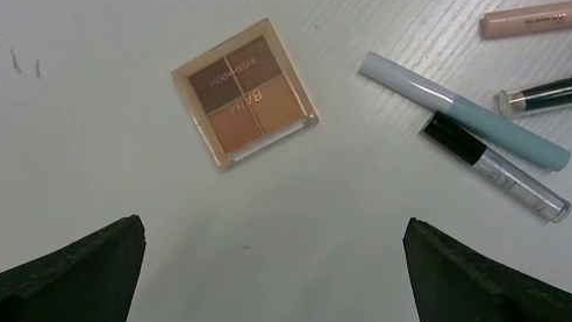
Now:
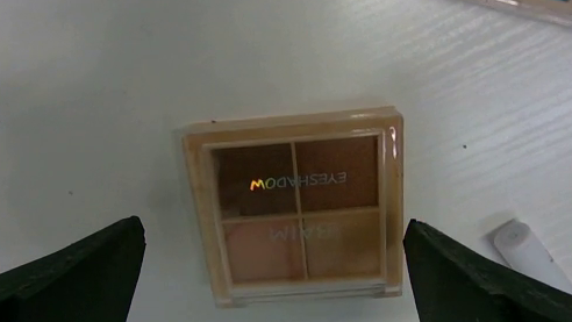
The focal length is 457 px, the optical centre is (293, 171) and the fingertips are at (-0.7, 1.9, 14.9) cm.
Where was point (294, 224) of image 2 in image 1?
[241, 100]
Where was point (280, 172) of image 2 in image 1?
[223, 72]
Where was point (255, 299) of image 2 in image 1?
[241, 158]
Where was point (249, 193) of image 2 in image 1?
[213, 91]
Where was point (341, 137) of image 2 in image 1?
[246, 44]
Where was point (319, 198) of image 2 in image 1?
[248, 79]
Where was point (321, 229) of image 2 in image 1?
[257, 97]
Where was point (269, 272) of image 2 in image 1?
[242, 138]
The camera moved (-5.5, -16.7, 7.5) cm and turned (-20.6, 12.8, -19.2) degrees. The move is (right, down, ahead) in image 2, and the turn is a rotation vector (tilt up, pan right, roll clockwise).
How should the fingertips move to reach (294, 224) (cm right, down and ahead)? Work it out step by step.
Same point in image 1: (241, 100)
Lens distortion: small
Corrected for the turn = (241, 100) rotated by (20.6, -12.8, 19.2) degrees = (182, -129)
Parallax in y = -129 − 224 = -353 px
Pixels from centre = -129 − 171 = -300 px
Depth = (focal length × move down − pixels from centre × move ahead) ÷ parallax = (457 × (-16.7) − (-300) × 7.5) ÷ (-353) = (-7631.9 − (-2250)) ÷ (-353) = -5381.9 ÷ (-353) = 15.2 cm
Right of the camera = (x − centre x) × depth ÷ focal length = (294 − 293) × 15.2 ÷ 457 = 0.0 cm
Down from the camera = (y − centre y) × depth ÷ focal length = (224 − 171) × 15.2 ÷ 457 = 1.8 cm
Offset = (right, down, depth) − fingertips = (0.0, 1.8, 15.2) − (-0.7, 1.9, 14.9) = (0.7, -0.1, 0.3) cm
If I closed now, would that point be between the fingertips? yes
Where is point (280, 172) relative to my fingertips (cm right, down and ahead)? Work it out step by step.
Same point in image 1: (223, 72)
Lens distortion: small
Corrected for the turn = (223, 72) rotated by (20.6, -12.8, 19.2) degrees = (170, -177)
Parallax in y = -177 − 172 = -349 px
Pixels from centre = -177 − 171 = -348 px
Depth = (focal length × move down − pixels from centre × move ahead) ÷ parallax = (457 × (-16.7) − (-348) × 7.5) ÷ (-349) = (-7631.9 − (-2610)) ÷ (-349) = -5021.9 ÷ (-349) = 14.4 cm
Right of the camera = (x − centre x) × depth ÷ focal length = (280 − 293) × 14.4 ÷ 457 = -0.4 cm
Down from the camera = (y − centre y) × depth ÷ focal length = (172 − 171) × 14.4 ÷ 457 = 0.0 cm
Offset = (right, down, depth) − fingertips = (-0.4, 0.0, 14.4) − (-0.7, 1.9, 14.9) = (0.3, -1.9, -0.5) cm
If I closed now, would that point be between the fingertips? maybe
